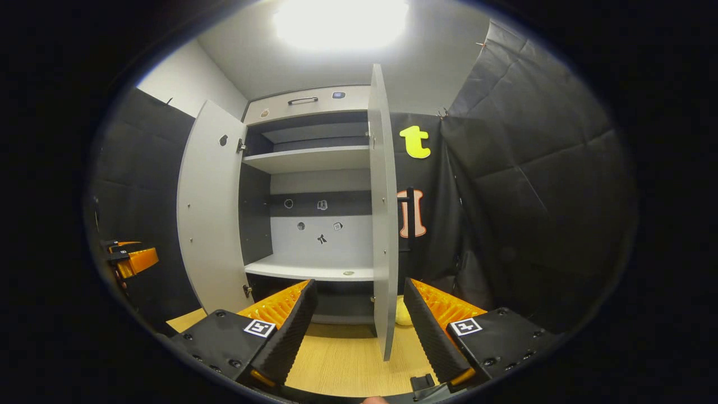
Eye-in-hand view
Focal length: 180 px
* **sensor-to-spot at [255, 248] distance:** 644 millimetres.
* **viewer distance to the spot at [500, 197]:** 575 millimetres.
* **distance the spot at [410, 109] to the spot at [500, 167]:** 911 millimetres.
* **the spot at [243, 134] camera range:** 519 millimetres.
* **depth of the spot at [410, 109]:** 1155 millimetres.
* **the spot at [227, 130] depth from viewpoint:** 425 millimetres.
